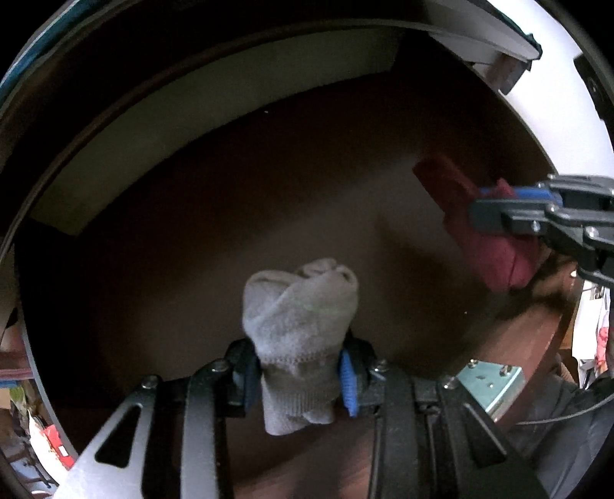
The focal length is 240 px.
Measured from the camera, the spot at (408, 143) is 18.6 centimetres away.
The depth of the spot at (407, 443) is 4.4 centimetres.
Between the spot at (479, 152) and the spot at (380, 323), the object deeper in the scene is the spot at (479, 152).
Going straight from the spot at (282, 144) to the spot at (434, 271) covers 16.3 centimetres.
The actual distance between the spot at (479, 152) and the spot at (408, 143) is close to 10.3 centimetres.
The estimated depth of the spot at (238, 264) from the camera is 16.2 centimetres.
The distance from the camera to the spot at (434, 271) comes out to 16.6 centimetres.
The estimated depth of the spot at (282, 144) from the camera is 18.0 centimetres.
